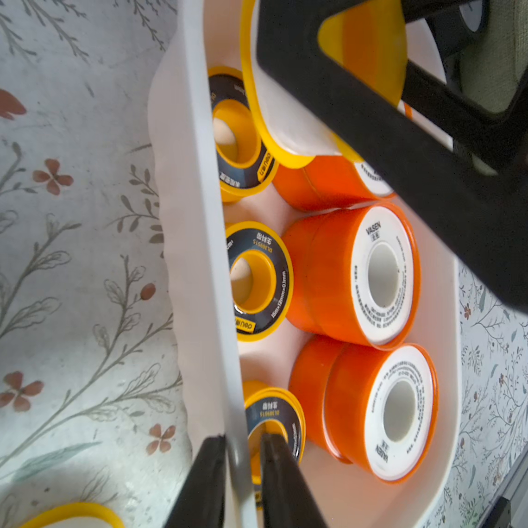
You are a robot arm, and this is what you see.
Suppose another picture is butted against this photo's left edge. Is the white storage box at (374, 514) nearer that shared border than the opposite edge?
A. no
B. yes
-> A
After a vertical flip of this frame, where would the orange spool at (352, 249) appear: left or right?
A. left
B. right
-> B
